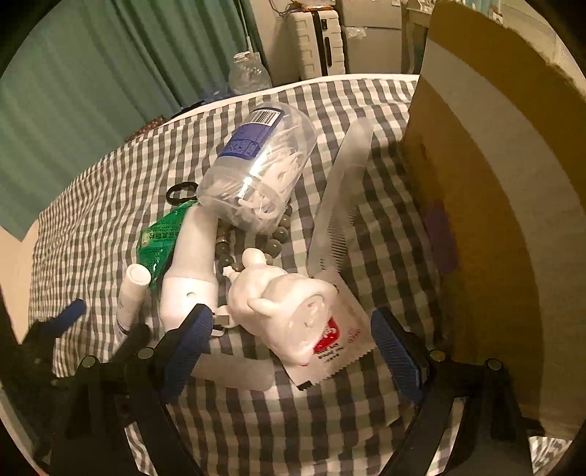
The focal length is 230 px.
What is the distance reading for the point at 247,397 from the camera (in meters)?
0.12

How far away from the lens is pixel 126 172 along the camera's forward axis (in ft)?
0.78

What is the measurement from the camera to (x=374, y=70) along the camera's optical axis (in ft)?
3.52

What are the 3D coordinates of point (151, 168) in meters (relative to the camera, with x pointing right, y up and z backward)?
(-0.176, 0.095, -0.228)

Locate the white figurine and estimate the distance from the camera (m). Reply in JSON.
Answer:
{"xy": [289, 314], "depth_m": 0.105}

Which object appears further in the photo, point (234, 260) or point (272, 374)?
point (234, 260)

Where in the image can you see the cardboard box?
(494, 219)

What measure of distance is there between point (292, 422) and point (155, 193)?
249 millimetres

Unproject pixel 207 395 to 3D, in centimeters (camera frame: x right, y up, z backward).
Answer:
(-6.1, -10.6, -12.4)

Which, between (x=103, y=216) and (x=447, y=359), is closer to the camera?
(x=447, y=359)

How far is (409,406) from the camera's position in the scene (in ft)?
0.32

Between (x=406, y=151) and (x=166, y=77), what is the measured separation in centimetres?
200.0

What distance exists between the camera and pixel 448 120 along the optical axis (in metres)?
0.08

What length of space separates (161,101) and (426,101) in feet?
6.62

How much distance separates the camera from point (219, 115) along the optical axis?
0.762ft

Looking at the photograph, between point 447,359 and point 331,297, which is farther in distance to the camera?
point 331,297

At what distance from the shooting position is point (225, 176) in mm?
130

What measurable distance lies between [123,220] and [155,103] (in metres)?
1.78

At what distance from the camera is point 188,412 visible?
12.0 centimetres
